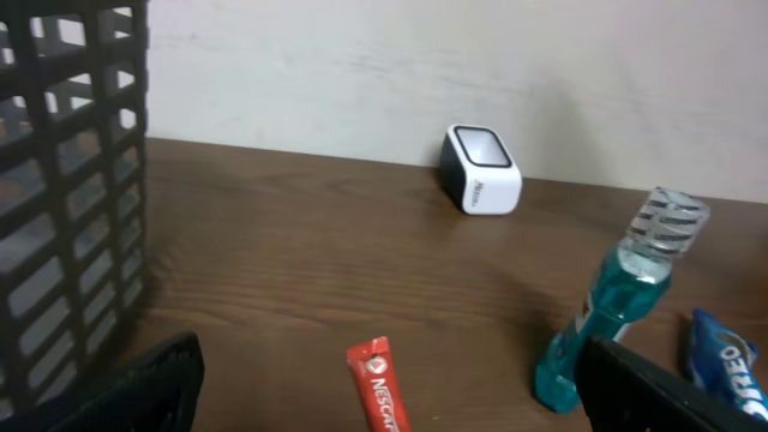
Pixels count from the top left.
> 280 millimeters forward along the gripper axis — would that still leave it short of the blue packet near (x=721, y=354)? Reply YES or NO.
NO
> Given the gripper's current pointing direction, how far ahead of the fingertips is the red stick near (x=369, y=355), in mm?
about 147 millimeters
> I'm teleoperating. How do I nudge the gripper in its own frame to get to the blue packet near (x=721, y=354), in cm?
27.4 centimeters to the right, 16.7 centimeters down, 16.3 centimeters forward
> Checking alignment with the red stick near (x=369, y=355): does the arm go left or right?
left
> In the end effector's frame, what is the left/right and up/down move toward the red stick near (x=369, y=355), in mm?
13 millimeters to the left, 152 millimeters down
